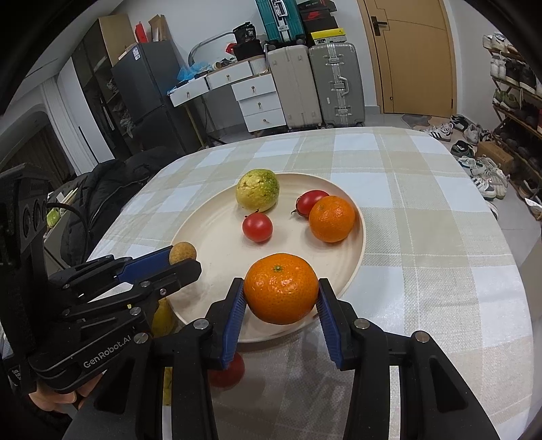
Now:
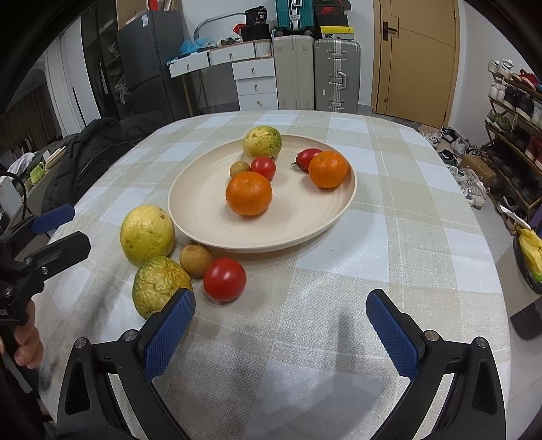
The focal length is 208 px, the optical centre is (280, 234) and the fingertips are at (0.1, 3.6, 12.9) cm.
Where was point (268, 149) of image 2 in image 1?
[263, 198]
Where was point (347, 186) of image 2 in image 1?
[356, 236]
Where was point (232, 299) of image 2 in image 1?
[232, 385]
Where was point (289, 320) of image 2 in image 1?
[291, 402]
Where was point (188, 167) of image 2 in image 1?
[184, 225]
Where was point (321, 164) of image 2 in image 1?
[322, 217]
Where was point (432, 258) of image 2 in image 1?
[456, 314]
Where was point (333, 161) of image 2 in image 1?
[336, 212]
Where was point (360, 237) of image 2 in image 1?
[372, 302]
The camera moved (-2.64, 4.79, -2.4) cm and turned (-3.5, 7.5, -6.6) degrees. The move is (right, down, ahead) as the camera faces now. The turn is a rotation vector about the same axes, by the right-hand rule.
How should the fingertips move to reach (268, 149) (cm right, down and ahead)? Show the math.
Match in image 1: (263, 198)
Lens distortion: too large to triangulate
Depth ≈ 23.5 cm
Right of the camera ≈ -1.4 cm
Down from the camera ≈ -10.2 cm
Offset = (right, down, depth) - fingertips = (-1.4, -10.2, 23.5) - (0.1, 3.6, 12.9) = (-1.5, -13.8, 10.6) cm
Would the fingertips close on that exact spot? no
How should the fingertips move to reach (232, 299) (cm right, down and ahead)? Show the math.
Match in image 1: (232, 385)
Lens distortion: too large to triangulate
Depth ≈ 13.6 cm
Right of the camera ≈ -3.4 cm
Down from the camera ≈ 4.5 cm
Offset = (right, down, depth) - fingertips = (-3.4, 4.5, 13.6) - (0.1, 3.6, 12.9) = (-3.5, 0.9, 0.7) cm
Would the fingertips close on that exact spot? maybe
